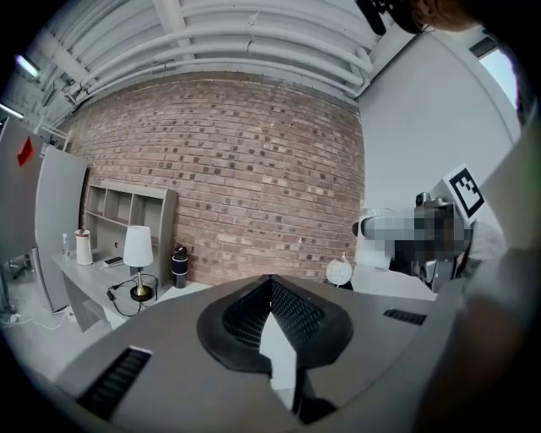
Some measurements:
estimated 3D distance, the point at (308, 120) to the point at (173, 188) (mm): 1119
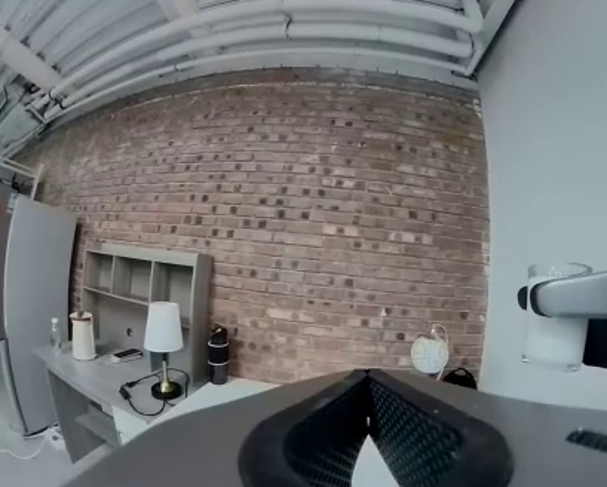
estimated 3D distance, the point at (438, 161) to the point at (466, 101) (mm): 531
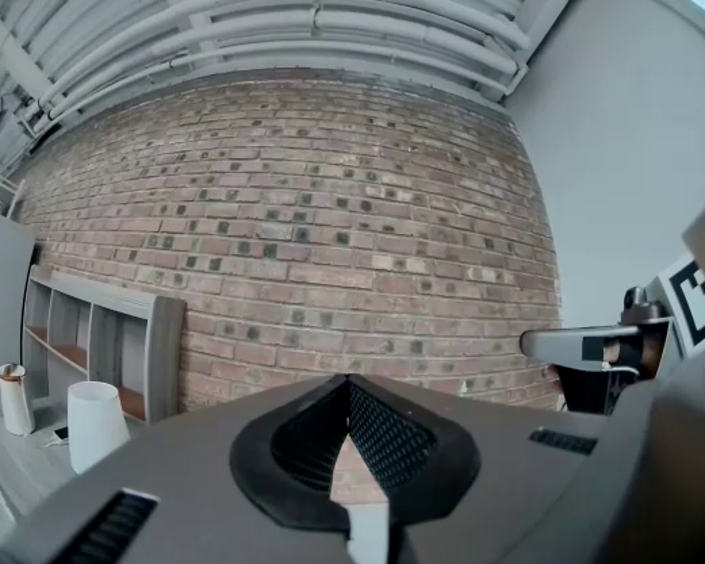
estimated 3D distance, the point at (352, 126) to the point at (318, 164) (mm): 242
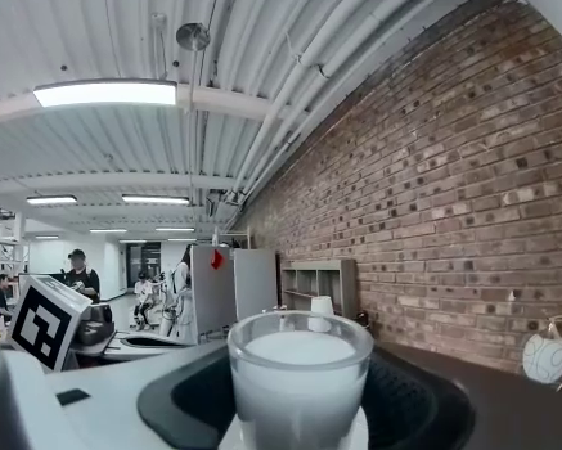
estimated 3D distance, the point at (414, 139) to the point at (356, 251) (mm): 733
